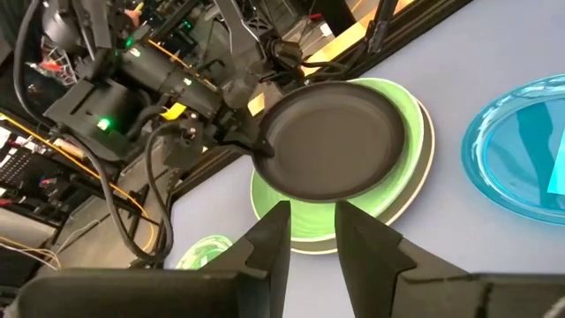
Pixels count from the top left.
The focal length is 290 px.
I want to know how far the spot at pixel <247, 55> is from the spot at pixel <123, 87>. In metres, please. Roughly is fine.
approx. 0.20 metres

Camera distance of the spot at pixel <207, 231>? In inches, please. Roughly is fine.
approx. 20 inches

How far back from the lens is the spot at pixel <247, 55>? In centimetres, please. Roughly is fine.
approx. 43 centimetres

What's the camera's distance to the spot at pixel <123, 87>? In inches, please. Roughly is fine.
approx. 11 inches

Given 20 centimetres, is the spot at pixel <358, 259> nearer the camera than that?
yes

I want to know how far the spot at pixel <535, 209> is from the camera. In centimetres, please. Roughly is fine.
approx. 23 centimetres

